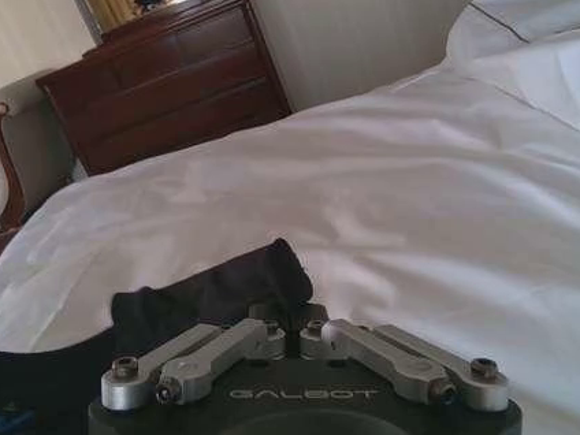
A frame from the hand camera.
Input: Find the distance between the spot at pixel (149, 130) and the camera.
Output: about 107.4 in
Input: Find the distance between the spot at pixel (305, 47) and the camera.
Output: about 119.9 in
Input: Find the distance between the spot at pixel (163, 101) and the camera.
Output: about 105.3 in
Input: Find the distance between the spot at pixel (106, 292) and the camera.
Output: about 29.3 in
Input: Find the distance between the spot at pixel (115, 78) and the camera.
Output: about 103.3 in
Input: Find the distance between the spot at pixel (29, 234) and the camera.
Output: about 44.5 in
